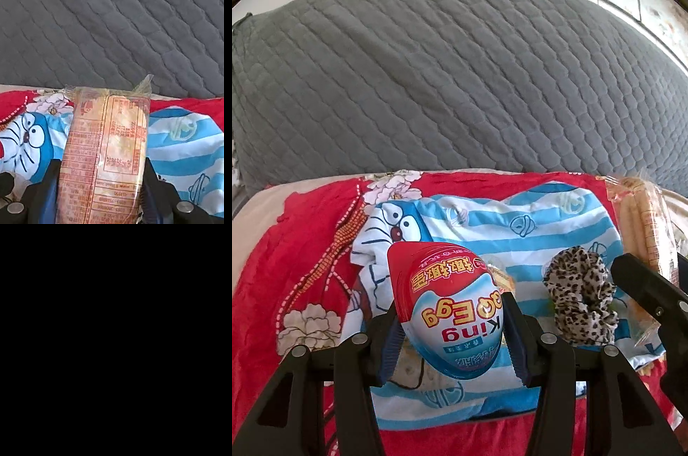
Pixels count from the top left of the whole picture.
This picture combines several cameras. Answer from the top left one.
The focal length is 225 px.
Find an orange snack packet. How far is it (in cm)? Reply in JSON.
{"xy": [103, 165], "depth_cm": 9.6}
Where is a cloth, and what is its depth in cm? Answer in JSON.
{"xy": [187, 144], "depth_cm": 25.2}
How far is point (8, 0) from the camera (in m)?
0.526
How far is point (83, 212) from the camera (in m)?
0.089
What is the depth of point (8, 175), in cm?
16.1
